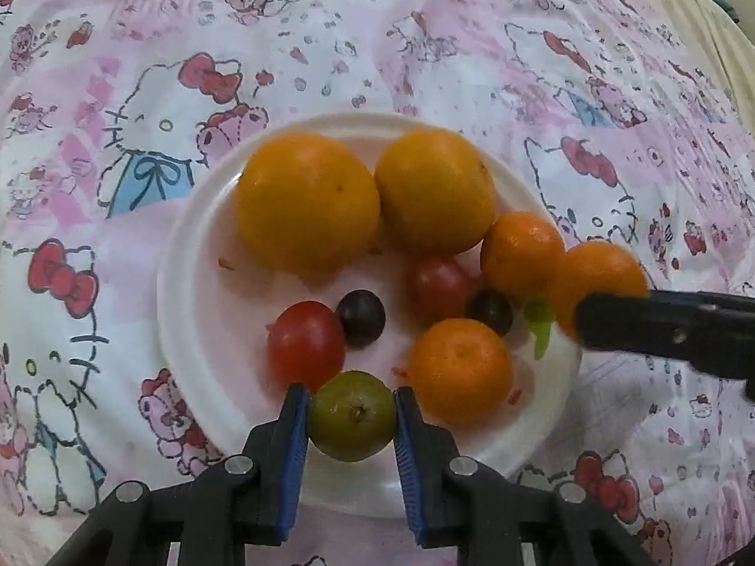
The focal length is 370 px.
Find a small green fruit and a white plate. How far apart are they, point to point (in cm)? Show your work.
Small green fruit: at (354, 421), depth ≈ 10.0 cm
White plate: at (204, 254), depth ≈ 15.5 cm
Difference in the image plane ≈ 8.6 cm
Depth difference = 15.5 - 10.0 = 5.5 cm
Total distance = √(difference in the image plane² + depth difference²) = √(8.6² + 5.5²) = 10.2 cm
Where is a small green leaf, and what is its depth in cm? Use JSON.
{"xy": [539, 315], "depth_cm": 16.8}
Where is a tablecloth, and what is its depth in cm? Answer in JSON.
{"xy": [108, 100], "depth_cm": 18.2}
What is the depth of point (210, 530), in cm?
5.6
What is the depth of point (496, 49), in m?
0.24
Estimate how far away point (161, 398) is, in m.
0.14
